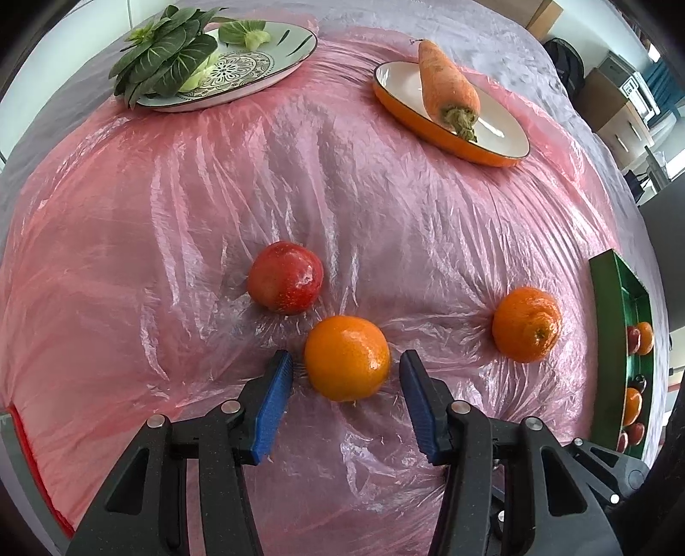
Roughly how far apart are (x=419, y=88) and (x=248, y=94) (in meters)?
0.169

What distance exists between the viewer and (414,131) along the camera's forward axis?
0.177 m

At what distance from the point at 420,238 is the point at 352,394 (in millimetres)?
90

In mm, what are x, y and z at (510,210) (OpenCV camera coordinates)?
(128, -60, 166)

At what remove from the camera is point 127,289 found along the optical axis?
0.095 meters

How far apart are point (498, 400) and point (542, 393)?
44 mm

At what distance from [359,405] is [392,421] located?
1.9 centimetres

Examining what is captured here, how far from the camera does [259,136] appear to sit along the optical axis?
138 millimetres

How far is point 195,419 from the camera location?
7.1cm

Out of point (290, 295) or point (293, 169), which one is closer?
point (290, 295)

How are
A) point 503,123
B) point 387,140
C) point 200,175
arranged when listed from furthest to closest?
point 503,123, point 387,140, point 200,175

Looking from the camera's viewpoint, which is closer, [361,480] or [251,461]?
[251,461]

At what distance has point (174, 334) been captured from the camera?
9.9 centimetres

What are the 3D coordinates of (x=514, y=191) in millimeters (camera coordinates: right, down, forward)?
(147, -84, 180)

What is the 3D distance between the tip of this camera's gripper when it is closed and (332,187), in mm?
91

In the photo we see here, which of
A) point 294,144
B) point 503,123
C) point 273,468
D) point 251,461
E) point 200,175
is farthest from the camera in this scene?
point 503,123

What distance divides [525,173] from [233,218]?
0.856 feet

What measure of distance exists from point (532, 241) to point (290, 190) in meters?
0.175

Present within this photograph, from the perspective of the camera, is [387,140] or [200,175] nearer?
[200,175]

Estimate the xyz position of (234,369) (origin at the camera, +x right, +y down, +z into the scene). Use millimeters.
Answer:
(-48, 35, 105)

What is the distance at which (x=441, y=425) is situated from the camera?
68mm

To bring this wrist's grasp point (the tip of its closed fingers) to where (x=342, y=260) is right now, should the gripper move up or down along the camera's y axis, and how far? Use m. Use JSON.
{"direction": "up", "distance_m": 0.049}

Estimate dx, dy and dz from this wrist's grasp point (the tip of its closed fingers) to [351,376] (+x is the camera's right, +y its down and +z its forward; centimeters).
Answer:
(0.3, -0.2, -3.7)

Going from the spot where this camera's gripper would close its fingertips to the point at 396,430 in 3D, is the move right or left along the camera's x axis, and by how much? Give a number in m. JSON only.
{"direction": "right", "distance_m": 0.026}

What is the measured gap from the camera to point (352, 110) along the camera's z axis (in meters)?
0.169

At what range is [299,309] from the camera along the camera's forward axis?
0.113 metres

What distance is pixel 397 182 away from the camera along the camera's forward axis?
0.148 meters
